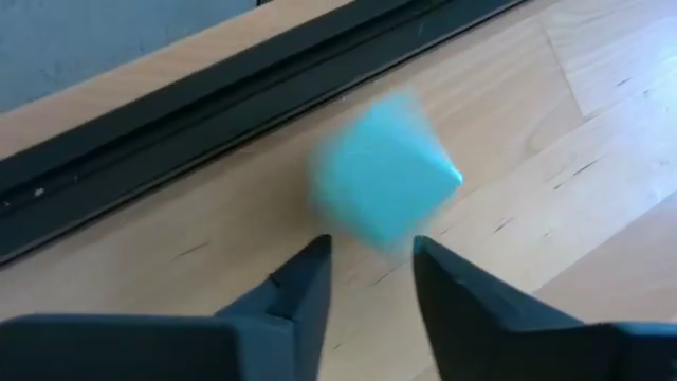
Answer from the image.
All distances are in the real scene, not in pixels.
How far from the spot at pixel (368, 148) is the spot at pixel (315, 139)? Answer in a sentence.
It comes to 0.9 inches.
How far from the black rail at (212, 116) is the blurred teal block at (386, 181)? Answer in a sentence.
It comes to 2.0 inches.
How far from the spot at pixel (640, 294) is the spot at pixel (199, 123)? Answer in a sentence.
It comes to 7.2 inches.
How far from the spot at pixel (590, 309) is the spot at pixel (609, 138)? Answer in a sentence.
It comes to 2.8 inches.
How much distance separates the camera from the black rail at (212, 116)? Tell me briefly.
3.7 inches, roughly.
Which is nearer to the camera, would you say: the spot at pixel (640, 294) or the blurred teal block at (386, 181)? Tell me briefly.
Going with the blurred teal block at (386, 181).
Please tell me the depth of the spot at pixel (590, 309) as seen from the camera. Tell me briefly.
5.4 inches or so.
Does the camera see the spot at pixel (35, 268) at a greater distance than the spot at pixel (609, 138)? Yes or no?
no
